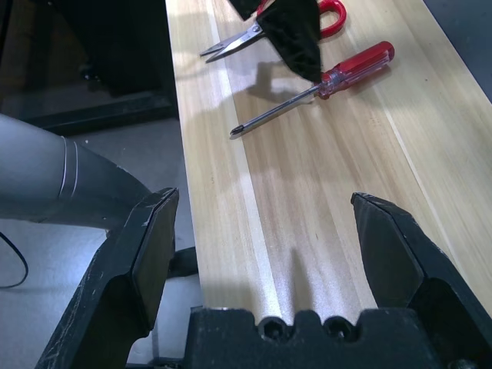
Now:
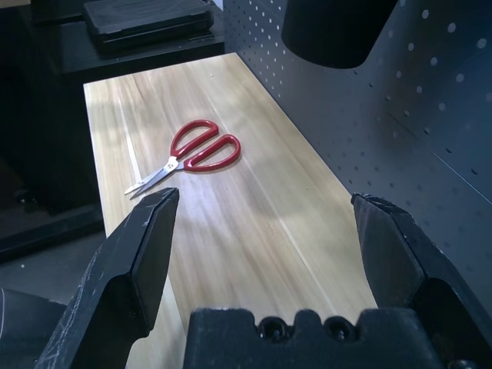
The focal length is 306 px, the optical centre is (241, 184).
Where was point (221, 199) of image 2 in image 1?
hidden
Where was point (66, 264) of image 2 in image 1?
[125, 146]
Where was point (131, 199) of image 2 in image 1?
[207, 62]
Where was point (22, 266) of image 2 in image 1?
[86, 141]
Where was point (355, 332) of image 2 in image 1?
on the gripper
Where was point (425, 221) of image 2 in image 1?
out of view
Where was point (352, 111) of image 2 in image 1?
out of view
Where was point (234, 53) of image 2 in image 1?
out of view
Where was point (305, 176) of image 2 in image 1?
[426, 64]
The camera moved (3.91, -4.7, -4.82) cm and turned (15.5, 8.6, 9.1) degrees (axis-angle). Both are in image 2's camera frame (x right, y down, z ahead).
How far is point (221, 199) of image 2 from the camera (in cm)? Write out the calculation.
In image 1: hidden, so can't triangulate
Estimated depth ≈ 38.1 cm
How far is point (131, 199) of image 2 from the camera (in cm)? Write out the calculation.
In image 1: (207, 62)
Lens distortion: small
Without the rotation = (207, 62) rotated by (-15.5, -8.6, -9.1) degrees = (151, 158)
Parallax in y = 158 − 199 = -41 px
Pixels from centre = 158 − 184 = -26 px
Depth = (focal length × move down − pixels from centre × move ahead) / parallax = (306 × (-4.7) − (-26) × (-4.82)) / (-41) = (-1438.2 − 125.32) / (-41) = -1563.52 / (-41) = 38.1 cm
